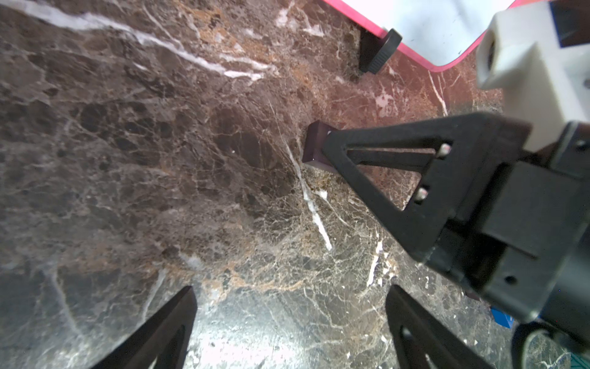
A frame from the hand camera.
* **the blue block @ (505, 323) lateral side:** right
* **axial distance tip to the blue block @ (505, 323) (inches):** 4.3
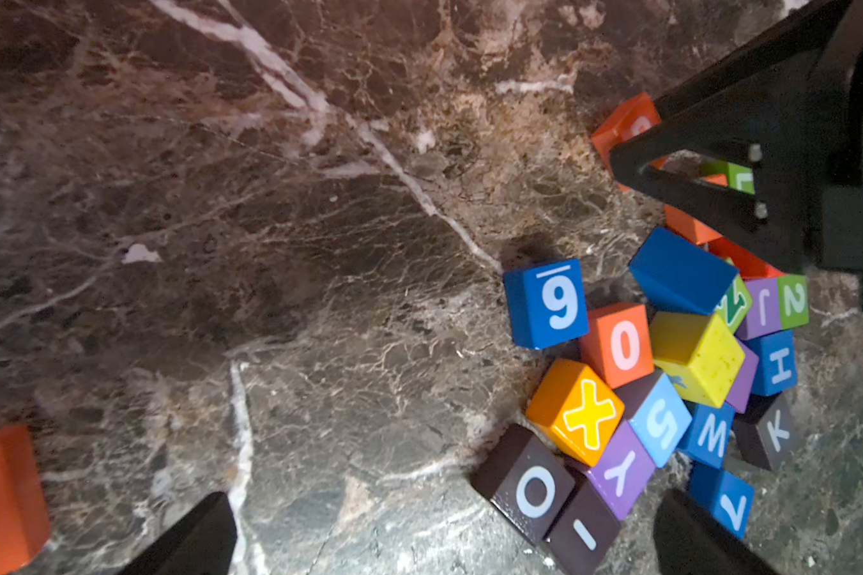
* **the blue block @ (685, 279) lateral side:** right
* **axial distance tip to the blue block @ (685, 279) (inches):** 4.5
